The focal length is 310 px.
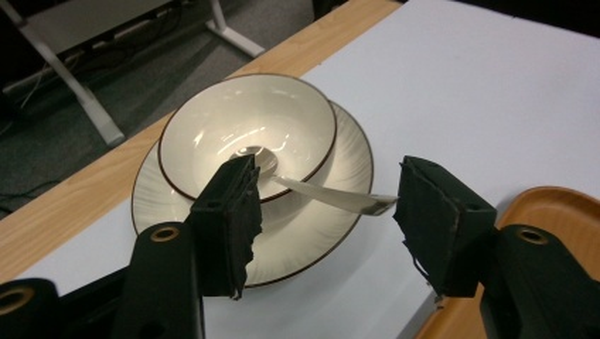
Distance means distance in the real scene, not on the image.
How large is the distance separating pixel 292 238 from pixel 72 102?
67.83 inches

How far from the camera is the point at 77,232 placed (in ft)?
0.903

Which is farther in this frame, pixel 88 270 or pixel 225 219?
pixel 88 270

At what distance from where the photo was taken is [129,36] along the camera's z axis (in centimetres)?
180.8

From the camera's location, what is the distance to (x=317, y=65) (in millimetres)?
348

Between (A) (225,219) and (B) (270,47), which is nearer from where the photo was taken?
(A) (225,219)

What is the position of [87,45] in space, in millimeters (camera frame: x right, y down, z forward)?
(-1187, -692, 1697)

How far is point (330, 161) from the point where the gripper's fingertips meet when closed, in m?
0.074

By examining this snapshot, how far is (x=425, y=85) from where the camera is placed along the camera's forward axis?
30.8 cm

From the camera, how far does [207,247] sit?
7.5 cm

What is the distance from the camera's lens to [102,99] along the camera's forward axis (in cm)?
145.7

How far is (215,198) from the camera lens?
78 millimetres

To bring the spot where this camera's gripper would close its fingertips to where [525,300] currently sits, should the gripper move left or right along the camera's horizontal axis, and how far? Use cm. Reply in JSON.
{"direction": "right", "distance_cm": 3.1}

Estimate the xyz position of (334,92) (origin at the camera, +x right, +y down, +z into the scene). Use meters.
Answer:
(0.036, -0.080, 0.317)

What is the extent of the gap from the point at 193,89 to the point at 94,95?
513 millimetres

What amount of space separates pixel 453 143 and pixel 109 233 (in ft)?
0.965

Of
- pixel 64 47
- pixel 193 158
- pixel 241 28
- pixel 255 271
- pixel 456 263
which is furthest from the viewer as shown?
pixel 241 28

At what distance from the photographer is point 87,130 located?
1341 mm

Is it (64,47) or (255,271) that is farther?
(64,47)

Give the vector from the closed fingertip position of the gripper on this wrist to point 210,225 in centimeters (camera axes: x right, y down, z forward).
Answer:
(-3.1, 0.6, -4.0)

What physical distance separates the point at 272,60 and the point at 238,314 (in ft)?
1.029

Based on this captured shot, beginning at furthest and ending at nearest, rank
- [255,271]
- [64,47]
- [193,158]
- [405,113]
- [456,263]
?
[64,47] → [405,113] → [193,158] → [255,271] → [456,263]

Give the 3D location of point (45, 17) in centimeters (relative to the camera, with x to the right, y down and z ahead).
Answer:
(-100.7, -60.4, 120.9)

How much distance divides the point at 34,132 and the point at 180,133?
1628mm

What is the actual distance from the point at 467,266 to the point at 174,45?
1.900 m

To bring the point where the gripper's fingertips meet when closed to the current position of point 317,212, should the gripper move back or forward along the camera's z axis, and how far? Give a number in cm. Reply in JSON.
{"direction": "forward", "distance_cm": 10.8}

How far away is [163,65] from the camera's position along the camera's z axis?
1.571m
